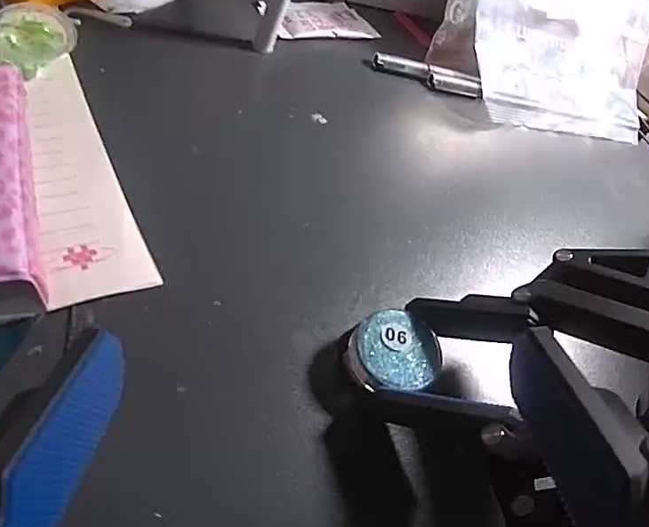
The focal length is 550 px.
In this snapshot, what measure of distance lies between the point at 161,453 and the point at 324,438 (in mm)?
60

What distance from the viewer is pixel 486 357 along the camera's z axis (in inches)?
9.69

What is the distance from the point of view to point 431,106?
0.355m

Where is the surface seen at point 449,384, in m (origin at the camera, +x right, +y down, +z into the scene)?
(0.054, 0.054, 0.230)

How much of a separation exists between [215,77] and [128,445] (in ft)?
0.685

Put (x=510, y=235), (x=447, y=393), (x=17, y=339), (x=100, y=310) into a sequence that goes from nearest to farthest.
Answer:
(x=17, y=339)
(x=100, y=310)
(x=447, y=393)
(x=510, y=235)

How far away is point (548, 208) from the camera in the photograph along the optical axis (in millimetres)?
336

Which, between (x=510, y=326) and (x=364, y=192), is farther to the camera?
(x=364, y=192)

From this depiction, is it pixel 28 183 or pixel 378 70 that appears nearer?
pixel 28 183

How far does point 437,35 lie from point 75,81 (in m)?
0.259

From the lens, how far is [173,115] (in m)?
0.263

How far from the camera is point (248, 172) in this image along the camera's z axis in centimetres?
26.0

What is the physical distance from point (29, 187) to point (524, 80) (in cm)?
35.1

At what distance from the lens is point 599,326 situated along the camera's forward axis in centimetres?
19.5

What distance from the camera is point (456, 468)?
0.677 feet

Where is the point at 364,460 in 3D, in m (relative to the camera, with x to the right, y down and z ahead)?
(0.015, 0.075, 0.196)

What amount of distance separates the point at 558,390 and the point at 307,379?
0.407 feet

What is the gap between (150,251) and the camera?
0.215 metres

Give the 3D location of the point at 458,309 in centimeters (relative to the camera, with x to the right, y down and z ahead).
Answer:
(5.3, 1.9, 21.5)

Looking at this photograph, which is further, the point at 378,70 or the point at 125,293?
the point at 378,70

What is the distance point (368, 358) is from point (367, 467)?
0.138ft

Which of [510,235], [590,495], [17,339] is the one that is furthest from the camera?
[510,235]

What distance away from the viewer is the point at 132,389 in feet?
0.592
